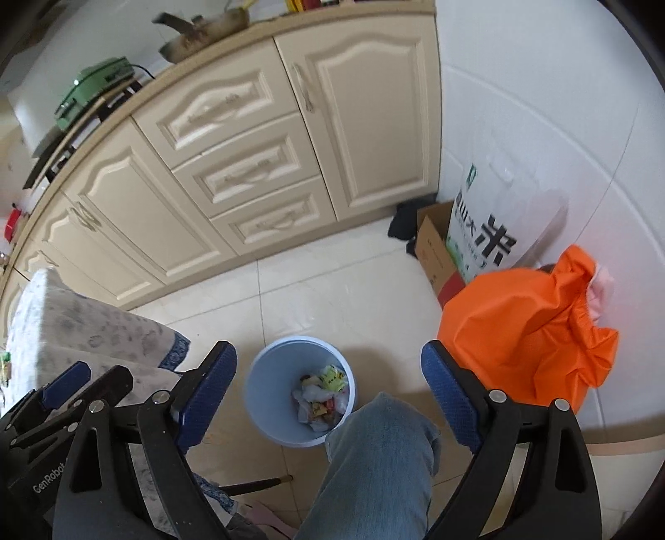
Of the bag at pixel x=528, y=327 and the box at pixel x=434, y=249, which has the smaller depth?
=> The bag is closest.
Which one is more in the foreground, the surface at x=165, y=408 or the sack at pixel x=491, y=224?
=> The closer one is the surface at x=165, y=408.
What's the camera depth reading for the surface at x=418, y=313?
=> Its depth is about 0.774 metres.
